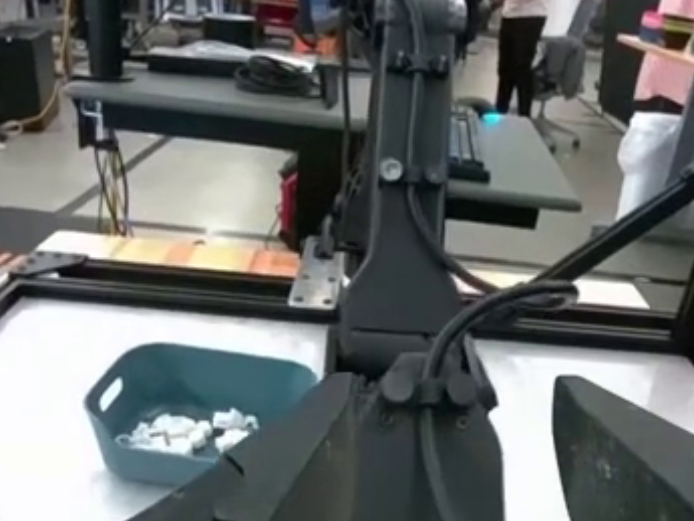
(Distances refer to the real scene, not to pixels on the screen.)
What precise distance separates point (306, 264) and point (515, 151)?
1.866 ft

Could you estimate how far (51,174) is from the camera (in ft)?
11.240

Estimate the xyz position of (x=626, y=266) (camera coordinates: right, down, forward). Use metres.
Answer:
(1.242, 0.026, 2.802)

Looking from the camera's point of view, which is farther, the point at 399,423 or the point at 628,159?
the point at 628,159

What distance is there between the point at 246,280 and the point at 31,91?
11.958 feet

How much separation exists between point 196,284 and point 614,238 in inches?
17.50

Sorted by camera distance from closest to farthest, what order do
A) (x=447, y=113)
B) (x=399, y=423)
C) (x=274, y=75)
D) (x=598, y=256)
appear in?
1. (x=399, y=423)
2. (x=447, y=113)
3. (x=598, y=256)
4. (x=274, y=75)

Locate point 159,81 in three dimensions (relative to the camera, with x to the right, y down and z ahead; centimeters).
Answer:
(-28.7, -27.6, 104.7)

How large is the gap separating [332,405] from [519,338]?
62.0cm

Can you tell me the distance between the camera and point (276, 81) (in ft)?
3.421

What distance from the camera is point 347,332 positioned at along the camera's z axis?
1.026 ft

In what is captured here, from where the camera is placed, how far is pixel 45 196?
3.172 m

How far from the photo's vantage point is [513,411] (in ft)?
1.861

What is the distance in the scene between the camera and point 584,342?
0.678 meters

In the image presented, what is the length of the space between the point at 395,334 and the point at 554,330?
416 mm

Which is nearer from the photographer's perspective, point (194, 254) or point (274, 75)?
point (194, 254)

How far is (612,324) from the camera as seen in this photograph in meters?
0.698

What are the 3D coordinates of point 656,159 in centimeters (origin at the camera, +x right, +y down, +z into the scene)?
(156.4, -50.8, 318.8)

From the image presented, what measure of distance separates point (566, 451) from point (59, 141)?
423.1cm

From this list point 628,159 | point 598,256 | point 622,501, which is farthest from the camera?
point 628,159

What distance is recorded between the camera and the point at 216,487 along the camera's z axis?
68 mm

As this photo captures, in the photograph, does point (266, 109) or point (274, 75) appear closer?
point (266, 109)

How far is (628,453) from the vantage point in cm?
7.5
